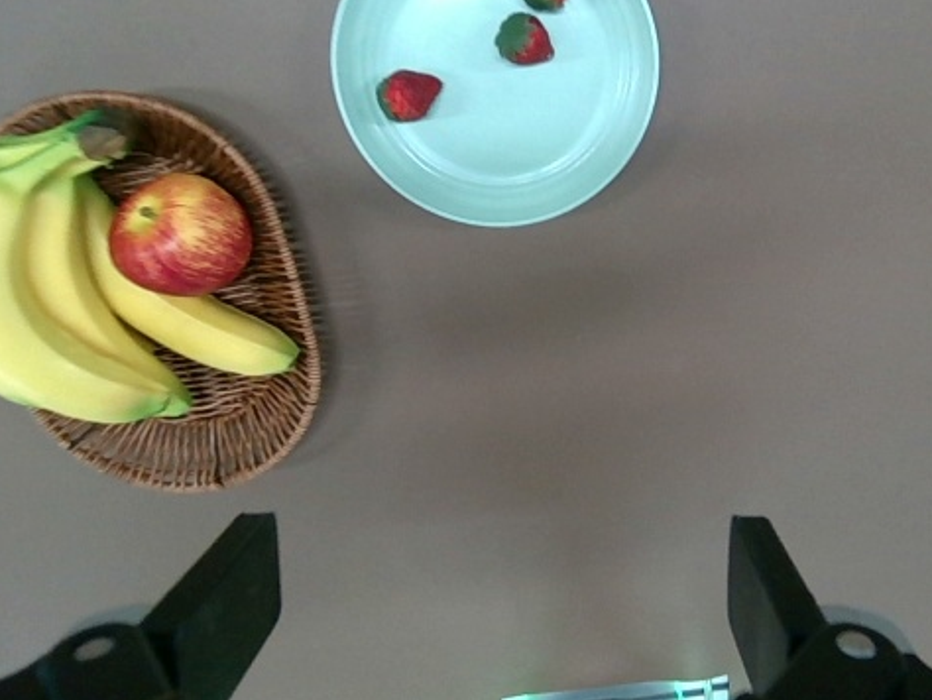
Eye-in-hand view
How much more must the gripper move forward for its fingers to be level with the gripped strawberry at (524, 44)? About 31.0 cm, forward only.
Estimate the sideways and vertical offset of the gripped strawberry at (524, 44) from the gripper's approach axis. The gripper should go 0.9 cm left and 15.6 cm up.
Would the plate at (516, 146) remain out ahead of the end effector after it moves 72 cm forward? no
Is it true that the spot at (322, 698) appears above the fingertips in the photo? No.
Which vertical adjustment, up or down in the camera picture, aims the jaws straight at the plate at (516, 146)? Up from the camera's view.
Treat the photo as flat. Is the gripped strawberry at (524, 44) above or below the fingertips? The gripped strawberry at (524, 44) appears above the fingertips in the photo.
